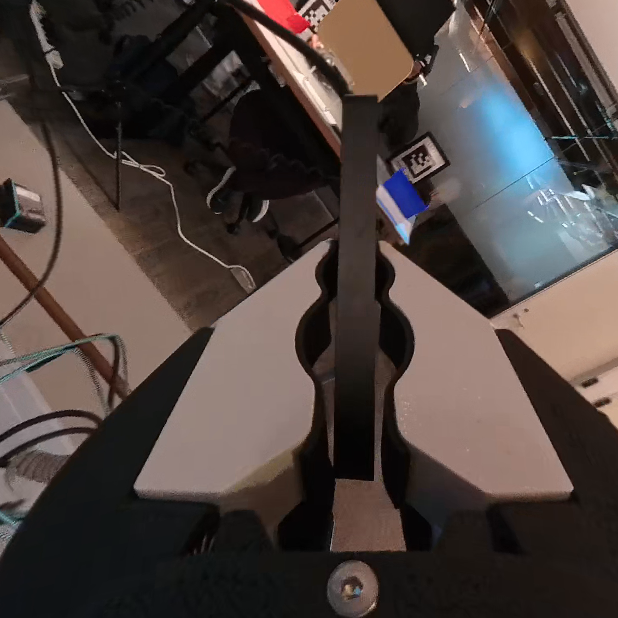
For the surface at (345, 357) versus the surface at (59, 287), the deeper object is the surface at (59, 287).
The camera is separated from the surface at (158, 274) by 1.84 meters.
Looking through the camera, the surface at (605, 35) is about 2.87 meters away.
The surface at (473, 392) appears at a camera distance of 0.08 meters.
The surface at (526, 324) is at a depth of 3.85 meters.
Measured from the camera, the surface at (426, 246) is 3.88 meters away.
